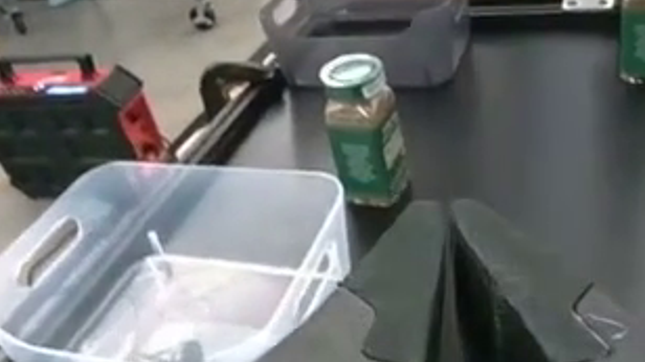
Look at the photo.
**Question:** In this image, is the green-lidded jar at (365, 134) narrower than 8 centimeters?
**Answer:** yes

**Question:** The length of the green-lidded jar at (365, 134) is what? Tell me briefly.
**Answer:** My estimate is 11.6 centimeters.

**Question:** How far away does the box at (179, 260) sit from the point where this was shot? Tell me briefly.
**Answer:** Roughly 49.6 centimeters from the viewpoint.

